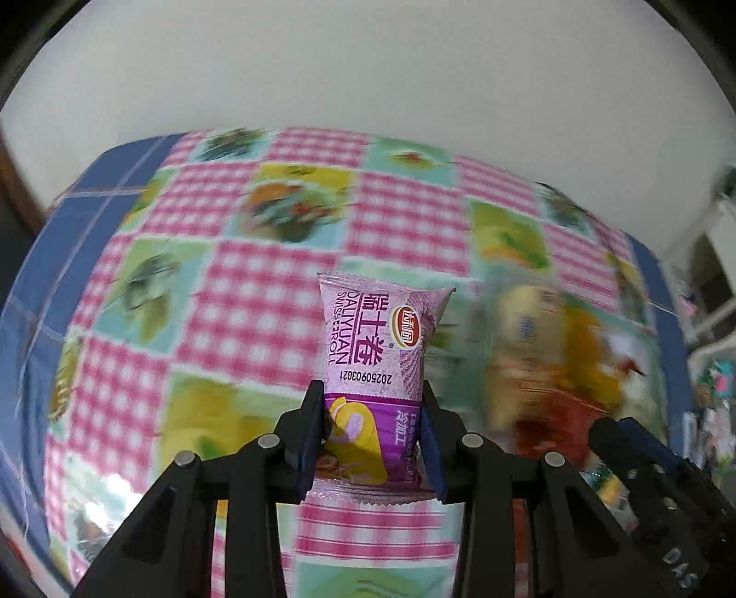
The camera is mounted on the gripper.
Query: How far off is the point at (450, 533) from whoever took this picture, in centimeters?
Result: Roughly 16.1 cm.
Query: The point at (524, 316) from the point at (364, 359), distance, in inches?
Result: Roughly 5.6 in.
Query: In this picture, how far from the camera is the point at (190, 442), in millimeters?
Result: Roughly 168 mm.
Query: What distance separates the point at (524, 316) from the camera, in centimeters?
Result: Roughly 18.4 cm.
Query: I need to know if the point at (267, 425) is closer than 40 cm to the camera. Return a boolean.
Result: True
